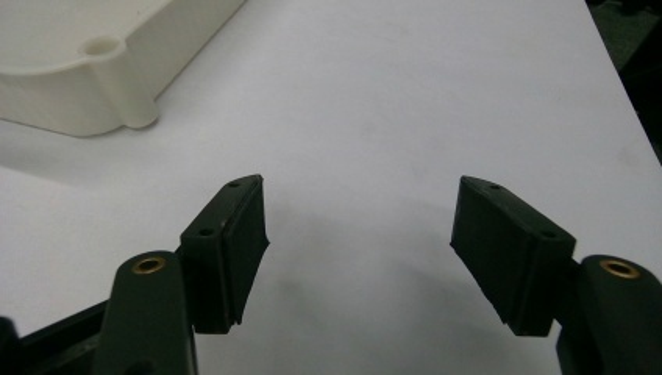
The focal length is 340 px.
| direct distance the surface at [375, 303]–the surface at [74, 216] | 118 millimeters |
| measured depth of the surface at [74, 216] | 129 millimeters |
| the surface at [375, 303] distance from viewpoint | 111 millimeters |
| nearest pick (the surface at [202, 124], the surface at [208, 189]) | the surface at [208, 189] |
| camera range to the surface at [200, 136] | 155 millimeters |
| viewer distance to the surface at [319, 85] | 177 millimeters |
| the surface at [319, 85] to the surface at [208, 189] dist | 81 millimeters |
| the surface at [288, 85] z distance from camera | 177 millimeters |
